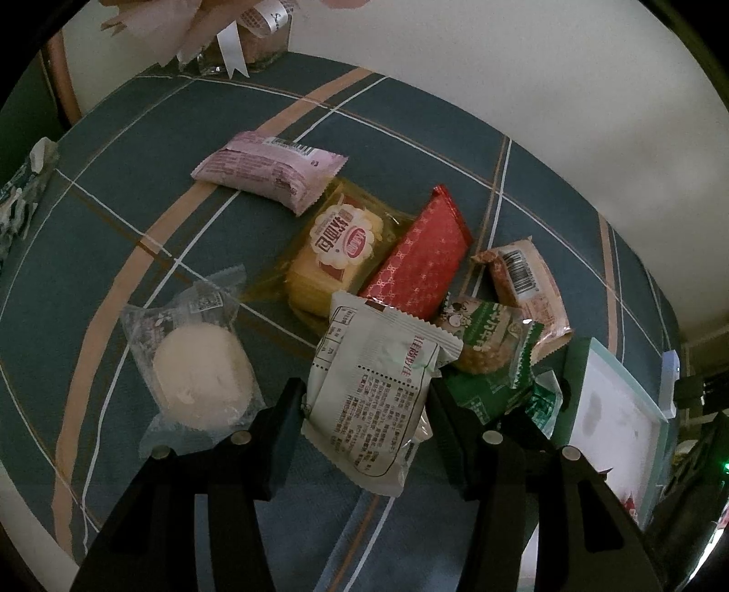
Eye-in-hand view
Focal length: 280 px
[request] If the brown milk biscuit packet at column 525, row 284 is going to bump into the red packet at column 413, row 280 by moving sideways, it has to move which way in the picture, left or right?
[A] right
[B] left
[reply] [B]
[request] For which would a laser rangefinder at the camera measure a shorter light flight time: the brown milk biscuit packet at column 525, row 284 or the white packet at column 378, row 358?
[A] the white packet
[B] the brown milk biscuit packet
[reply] [A]
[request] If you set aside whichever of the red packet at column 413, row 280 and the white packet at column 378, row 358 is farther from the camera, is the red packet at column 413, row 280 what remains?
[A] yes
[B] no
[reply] [B]
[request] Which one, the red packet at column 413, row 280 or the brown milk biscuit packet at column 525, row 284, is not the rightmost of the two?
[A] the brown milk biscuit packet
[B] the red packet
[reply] [B]
